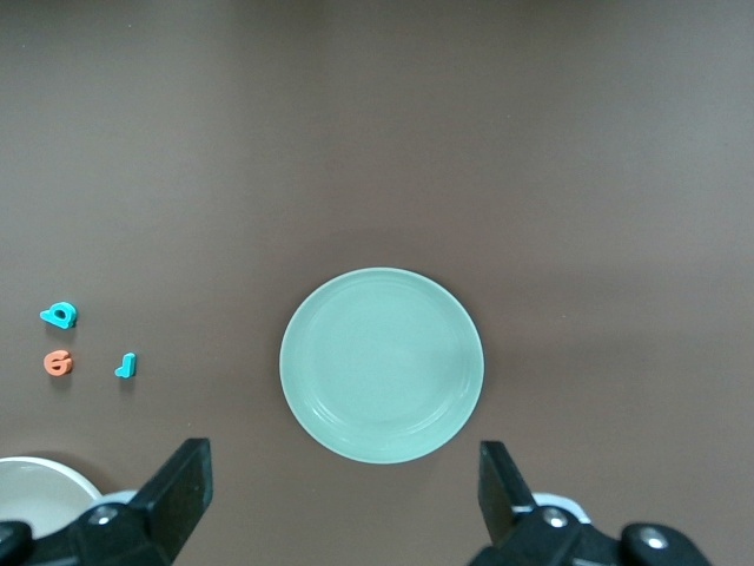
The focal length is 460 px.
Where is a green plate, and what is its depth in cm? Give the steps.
Pixel: (383, 360)
Edges: (280, 365), (482, 365)
Span in pixels = 482 - 280 = 202 px
Physical span ≈ 19.8 cm
Distance from the camera = focal length · physical span / span in pixels = 460 · 19.8 / 202 = 45.1 cm
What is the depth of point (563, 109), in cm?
42.5
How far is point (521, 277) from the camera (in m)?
0.448
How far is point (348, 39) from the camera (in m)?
0.428
